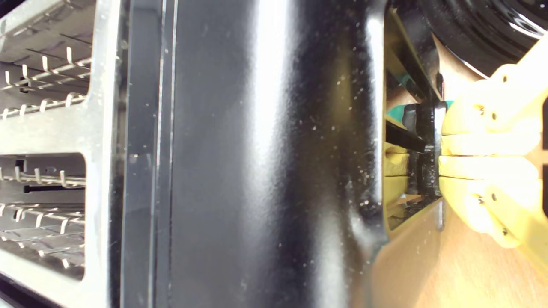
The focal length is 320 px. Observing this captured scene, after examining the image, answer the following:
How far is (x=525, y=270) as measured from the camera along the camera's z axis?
0.254 metres

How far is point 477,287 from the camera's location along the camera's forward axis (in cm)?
26.8

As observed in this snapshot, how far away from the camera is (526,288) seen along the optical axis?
253mm

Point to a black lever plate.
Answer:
(428, 149)

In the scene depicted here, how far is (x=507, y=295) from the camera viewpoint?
0.259 m

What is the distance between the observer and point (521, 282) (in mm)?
255

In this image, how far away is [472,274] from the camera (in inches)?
10.64

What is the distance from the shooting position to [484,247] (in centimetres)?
26.8

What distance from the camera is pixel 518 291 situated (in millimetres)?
255
